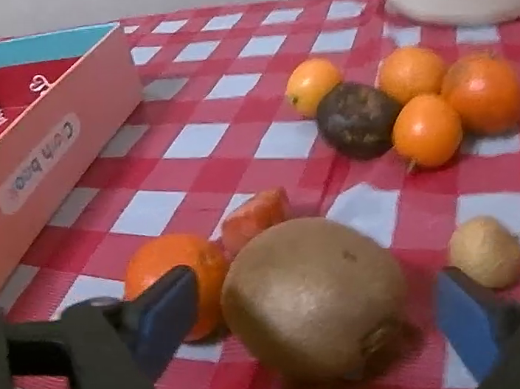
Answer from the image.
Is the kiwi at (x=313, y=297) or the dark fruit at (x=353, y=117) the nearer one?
Comparing the kiwi at (x=313, y=297) with the dark fruit at (x=353, y=117), the nearer to the camera is the kiwi.

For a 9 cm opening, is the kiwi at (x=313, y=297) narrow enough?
Yes

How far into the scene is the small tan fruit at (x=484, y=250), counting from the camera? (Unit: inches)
The small tan fruit at (x=484, y=250) sits 6.9 in from the camera.

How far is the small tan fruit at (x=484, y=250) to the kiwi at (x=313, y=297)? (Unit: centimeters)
Taking depth into account, the small tan fruit at (x=484, y=250) and the kiwi at (x=313, y=297) are 6.3 cm apart.

